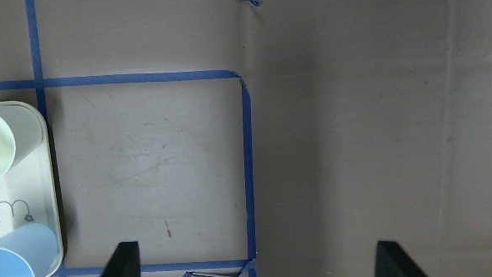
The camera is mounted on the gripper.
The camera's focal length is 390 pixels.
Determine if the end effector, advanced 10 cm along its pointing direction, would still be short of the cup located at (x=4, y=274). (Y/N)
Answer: Y.
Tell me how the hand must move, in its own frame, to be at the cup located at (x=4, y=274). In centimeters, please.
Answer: Left: 27.6 cm, down: 16.4 cm, forward: 26.4 cm.
